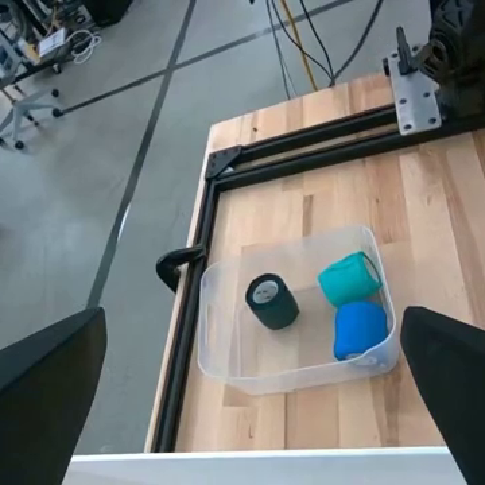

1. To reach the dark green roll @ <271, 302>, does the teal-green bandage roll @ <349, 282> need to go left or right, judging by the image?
left
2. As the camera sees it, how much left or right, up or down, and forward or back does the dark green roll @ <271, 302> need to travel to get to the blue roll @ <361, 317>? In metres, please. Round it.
right by 0.08, down by 0.01, back by 0.04
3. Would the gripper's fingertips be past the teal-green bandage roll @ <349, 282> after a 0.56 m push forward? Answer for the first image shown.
Yes.
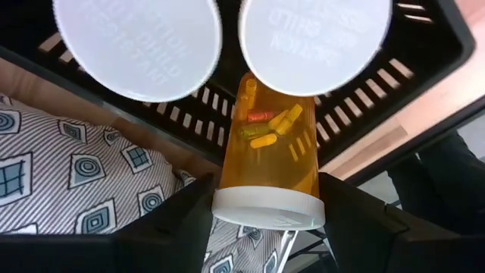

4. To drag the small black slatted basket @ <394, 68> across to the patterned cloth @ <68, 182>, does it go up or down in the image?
down
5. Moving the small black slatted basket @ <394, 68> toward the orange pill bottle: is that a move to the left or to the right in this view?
left
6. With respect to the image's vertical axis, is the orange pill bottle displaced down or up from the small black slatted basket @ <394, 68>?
down
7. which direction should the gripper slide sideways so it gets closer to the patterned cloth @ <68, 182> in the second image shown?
left
